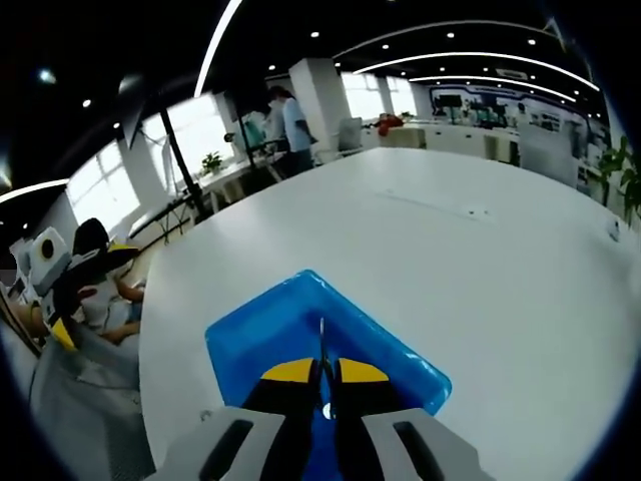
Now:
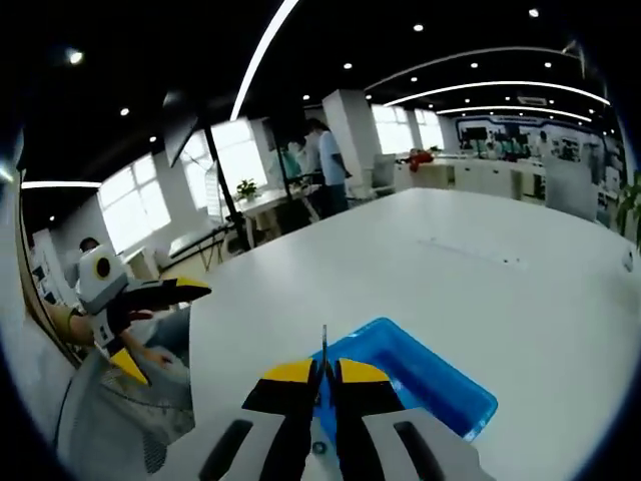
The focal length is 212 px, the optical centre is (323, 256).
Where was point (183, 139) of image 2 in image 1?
[138, 118]
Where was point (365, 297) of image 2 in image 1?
[310, 253]
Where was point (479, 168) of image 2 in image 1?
[451, 133]
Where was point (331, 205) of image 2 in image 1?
[295, 170]
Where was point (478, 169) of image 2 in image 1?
[450, 133]
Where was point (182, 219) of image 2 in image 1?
[149, 201]
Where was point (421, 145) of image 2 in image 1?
[392, 112]
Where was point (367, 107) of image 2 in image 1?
[335, 75]
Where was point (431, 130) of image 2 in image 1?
[403, 97]
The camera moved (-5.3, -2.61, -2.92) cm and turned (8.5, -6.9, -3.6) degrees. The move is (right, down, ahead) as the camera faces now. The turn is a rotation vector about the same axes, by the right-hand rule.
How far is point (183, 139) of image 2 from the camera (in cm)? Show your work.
Same point in image 1: (138, 118)
Lens distortion: too large to triangulate
Depth ≈ 58.3 cm
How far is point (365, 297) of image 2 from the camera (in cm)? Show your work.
Same point in image 1: (310, 253)
Lens distortion: small
Corrected for the turn = (310, 253) rotated by (-8.5, 6.9, 3.6) degrees = (335, 285)
Shift in x = 335 − 365 = -30 px
Pixels from centre = 335 − 323 = 12 px
Depth = (focal length × move right − pixels from centre × move ahead) / shift = (212 × (-5.3) − 12 × (-2.92)) / (-30) = (-1123.6 − (-35.04)) / (-30) = -1088.56 / (-30) = 36.3 cm
